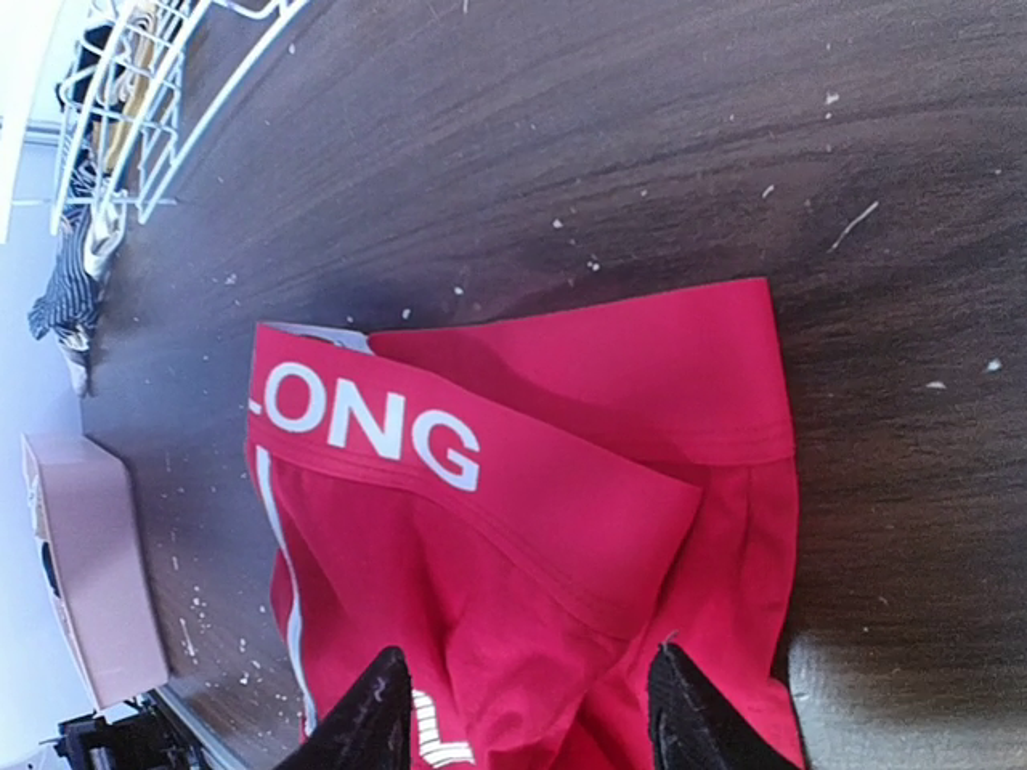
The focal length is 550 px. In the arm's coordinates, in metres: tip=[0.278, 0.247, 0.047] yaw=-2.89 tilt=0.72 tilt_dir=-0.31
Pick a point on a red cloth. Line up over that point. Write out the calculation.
Red cloth: at (525, 501)
Going straight down, the gripper lands at: (590, 628)
Gap right in the image: about -0.017 m
Gap up in the image: about 0.028 m
Image right, in the arm's axes = (cos(yaw), sin(yaw)) = (cos(-2.89), sin(-2.89)) = (-0.969, -0.249)
Image up, in the arm's axes = (-sin(yaw), cos(yaw)) = (0.249, -0.969)
Move = gap right * image right + gap up * image up = -0.017 * (-0.969, -0.249) + 0.028 * (0.249, -0.969) = (0.023, -0.023) m
Goal = tip + move = (0.278, 0.247) + (0.023, -0.023) = (0.301, 0.224) m
Distance to move = sqrt(0.023^2 + (-0.023)^2) = 0.033 m
Lined up to begin with (within 0.02 m)? 0.033 >= 0.02, so no
